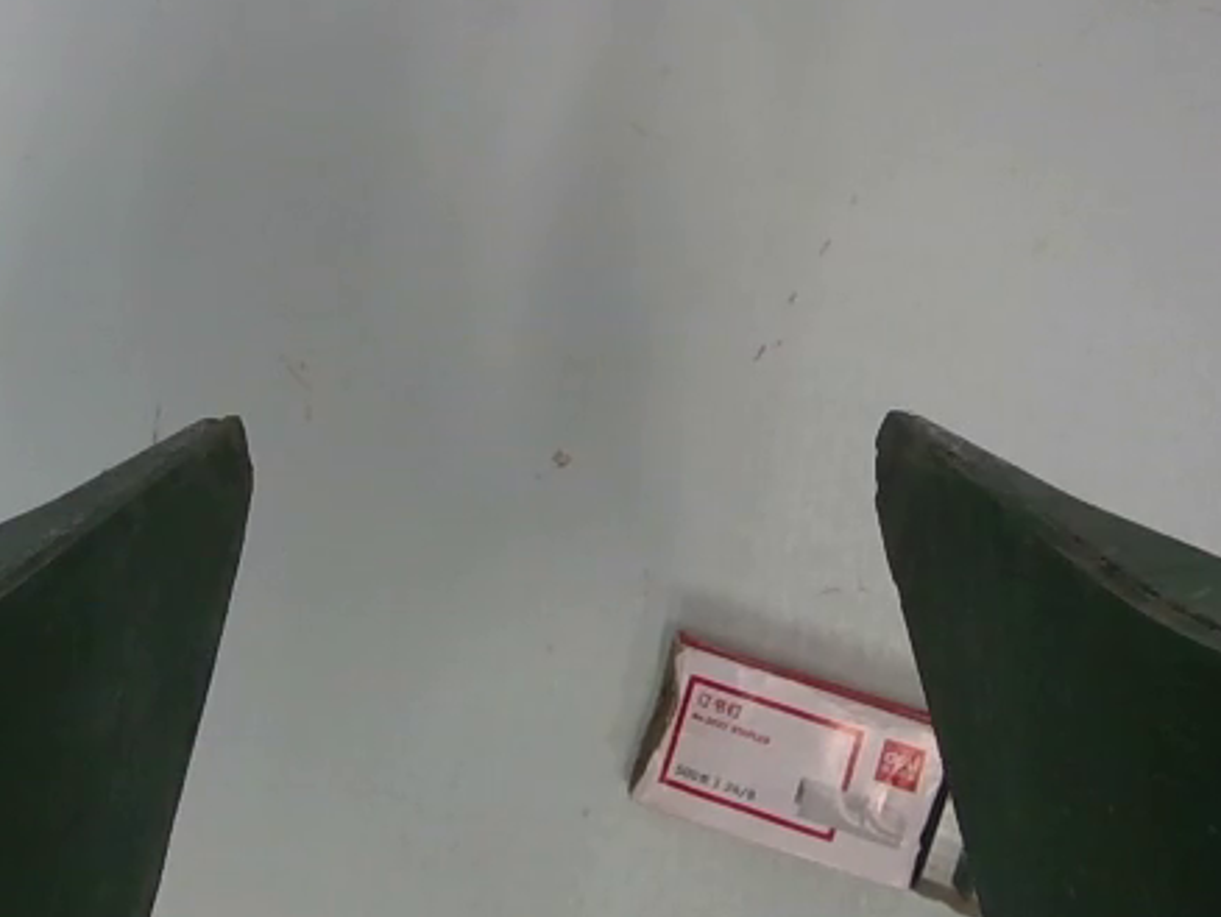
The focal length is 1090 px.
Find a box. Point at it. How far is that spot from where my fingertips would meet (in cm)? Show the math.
Where the fingertips would meet: pixel (555, 443), depth: about 14.9 cm
Box: pixel (801, 759), depth: about 25.6 cm
Ahead = object depth - fingertip depth = 25.6 - 14.9 = 10.7 cm
Right of the fingertips: about 5.7 cm
Down from the fingertips: about 8.7 cm
Distance = sqrt(ahead^2 + right^2 + down^2) = sqrt(10.7^2 + 5.7^2 + 8.7^2) = 14.9 cm
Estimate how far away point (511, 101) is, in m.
0.280
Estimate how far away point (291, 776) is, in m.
0.267
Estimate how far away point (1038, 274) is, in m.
0.271
